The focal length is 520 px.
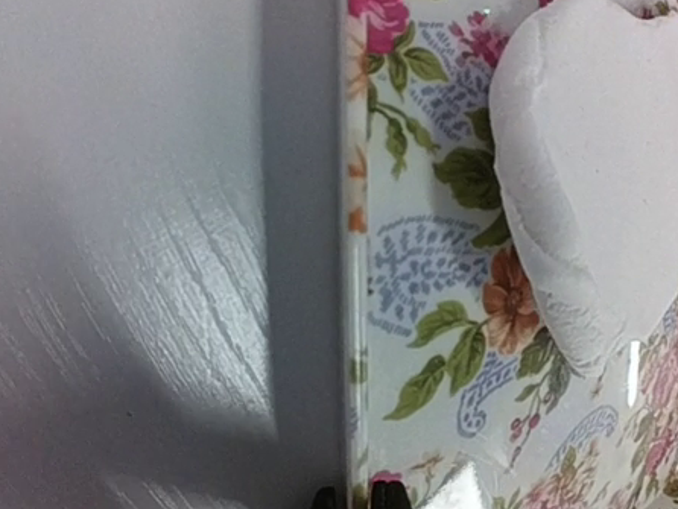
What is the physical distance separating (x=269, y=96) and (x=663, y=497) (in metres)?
0.259

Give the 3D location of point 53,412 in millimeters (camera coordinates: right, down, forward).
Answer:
(-44, 24, 69)

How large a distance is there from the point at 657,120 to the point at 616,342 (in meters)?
0.060

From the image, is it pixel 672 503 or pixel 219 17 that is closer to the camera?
pixel 219 17

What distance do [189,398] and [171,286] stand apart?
1.9 cm

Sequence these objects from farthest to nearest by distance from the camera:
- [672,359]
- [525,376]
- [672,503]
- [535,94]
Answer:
[672,503] → [672,359] → [525,376] → [535,94]

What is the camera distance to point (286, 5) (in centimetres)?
7.7

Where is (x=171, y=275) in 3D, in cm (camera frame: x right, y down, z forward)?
(-2.6, 0.3, 7.6)

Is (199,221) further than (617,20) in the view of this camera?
No

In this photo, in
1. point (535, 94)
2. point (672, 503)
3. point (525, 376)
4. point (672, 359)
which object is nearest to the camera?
point (535, 94)

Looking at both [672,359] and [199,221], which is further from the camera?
[672,359]

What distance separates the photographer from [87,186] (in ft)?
0.221

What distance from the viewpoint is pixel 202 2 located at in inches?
2.77

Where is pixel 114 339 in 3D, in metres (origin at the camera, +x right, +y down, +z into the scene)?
(-0.034, 0.013, 0.073)

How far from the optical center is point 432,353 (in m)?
0.102

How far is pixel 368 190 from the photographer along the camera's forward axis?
8.7 cm

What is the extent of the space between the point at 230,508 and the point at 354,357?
38 millimetres

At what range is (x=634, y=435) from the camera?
170mm

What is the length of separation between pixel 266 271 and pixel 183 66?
0.115 feet

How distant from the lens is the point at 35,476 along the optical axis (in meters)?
0.069

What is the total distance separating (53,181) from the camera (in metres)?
0.065

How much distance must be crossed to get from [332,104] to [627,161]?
7.4cm

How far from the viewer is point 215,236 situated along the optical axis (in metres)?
0.078
